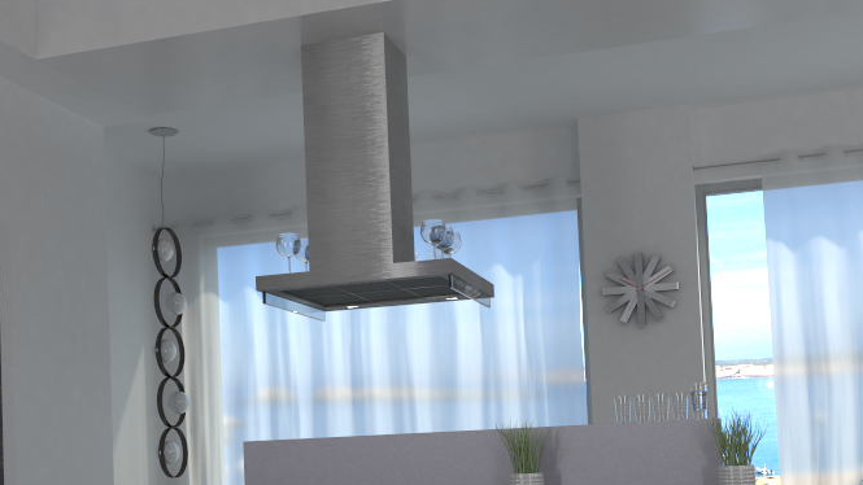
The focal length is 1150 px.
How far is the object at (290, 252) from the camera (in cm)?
571.1
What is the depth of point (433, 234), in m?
5.47
